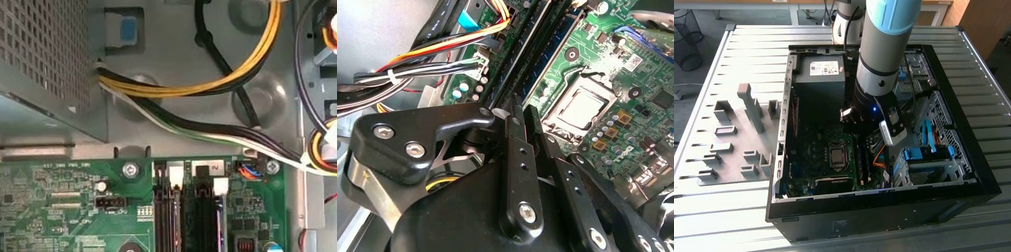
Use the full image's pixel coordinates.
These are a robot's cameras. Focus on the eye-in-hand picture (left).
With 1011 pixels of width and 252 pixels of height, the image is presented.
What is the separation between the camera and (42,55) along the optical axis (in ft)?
0.379

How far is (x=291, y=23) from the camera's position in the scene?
216 millimetres

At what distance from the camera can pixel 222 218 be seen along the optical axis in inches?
6.88

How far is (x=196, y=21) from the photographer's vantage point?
8.61 inches

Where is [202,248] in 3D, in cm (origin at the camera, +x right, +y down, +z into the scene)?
(1.5, 5.5, 17.0)

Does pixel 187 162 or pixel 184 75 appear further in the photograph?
pixel 184 75

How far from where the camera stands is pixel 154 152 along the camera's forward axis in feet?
0.686

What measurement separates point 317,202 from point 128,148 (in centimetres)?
10.4

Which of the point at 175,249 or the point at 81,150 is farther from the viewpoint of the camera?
the point at 81,150

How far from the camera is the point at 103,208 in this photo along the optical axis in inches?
7.76

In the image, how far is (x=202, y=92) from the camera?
0.182 m

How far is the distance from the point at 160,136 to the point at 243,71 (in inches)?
2.38

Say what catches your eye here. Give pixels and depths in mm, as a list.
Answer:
- dark strip [204,241]: 170 mm

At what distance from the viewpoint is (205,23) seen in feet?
0.721

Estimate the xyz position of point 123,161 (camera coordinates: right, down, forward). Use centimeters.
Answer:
(-2.3, 1.9, 20.1)

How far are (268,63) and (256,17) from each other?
0.086ft

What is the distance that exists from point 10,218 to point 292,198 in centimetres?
14.9

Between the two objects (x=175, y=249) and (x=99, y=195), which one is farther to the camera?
(x=99, y=195)
